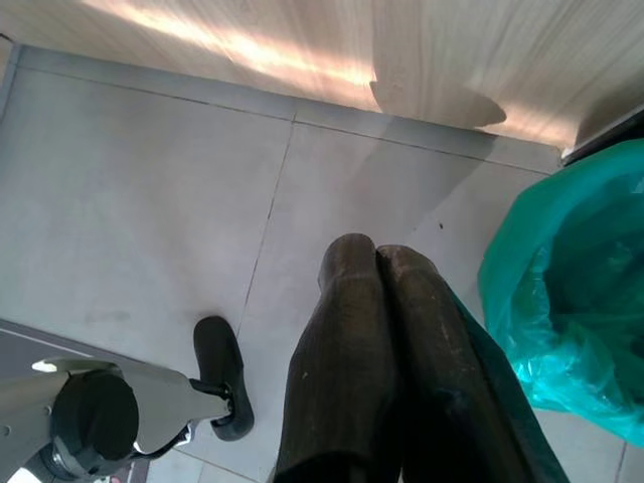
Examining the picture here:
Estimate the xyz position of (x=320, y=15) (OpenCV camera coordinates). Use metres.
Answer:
(-0.001, -0.208, 0.390)

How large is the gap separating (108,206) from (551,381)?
70.8cm

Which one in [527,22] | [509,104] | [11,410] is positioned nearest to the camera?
[11,410]

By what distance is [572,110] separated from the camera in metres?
0.448

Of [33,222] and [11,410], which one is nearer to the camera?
[11,410]

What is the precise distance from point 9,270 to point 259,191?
0.503 m

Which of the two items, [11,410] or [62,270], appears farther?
[62,270]

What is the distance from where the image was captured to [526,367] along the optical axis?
35.2cm

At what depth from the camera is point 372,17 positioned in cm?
37.1

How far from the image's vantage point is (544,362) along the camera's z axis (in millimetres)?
333

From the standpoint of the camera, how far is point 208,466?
653mm

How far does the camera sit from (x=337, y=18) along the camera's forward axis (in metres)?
0.388

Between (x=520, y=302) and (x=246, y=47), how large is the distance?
42.8cm

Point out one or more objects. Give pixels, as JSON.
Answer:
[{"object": "green plastic bag", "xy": [574, 313]}]

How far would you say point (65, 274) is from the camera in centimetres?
72.6

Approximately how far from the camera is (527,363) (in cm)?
34.9

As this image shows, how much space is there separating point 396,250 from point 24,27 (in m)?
0.831

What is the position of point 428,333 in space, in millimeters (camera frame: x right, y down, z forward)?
(17, 16, 63)
